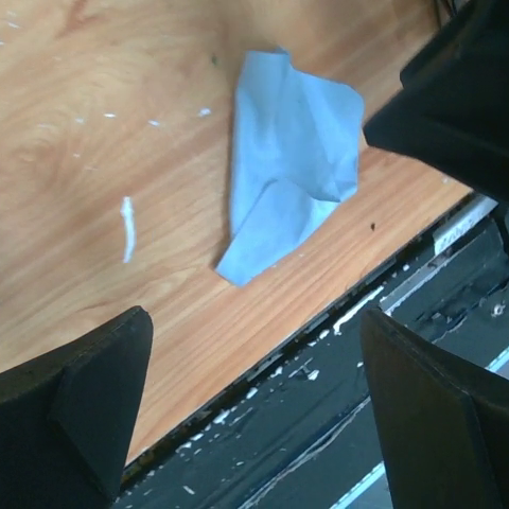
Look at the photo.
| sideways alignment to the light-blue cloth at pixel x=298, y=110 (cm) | right 2.1 |
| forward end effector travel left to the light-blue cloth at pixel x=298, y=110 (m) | 0.139 |
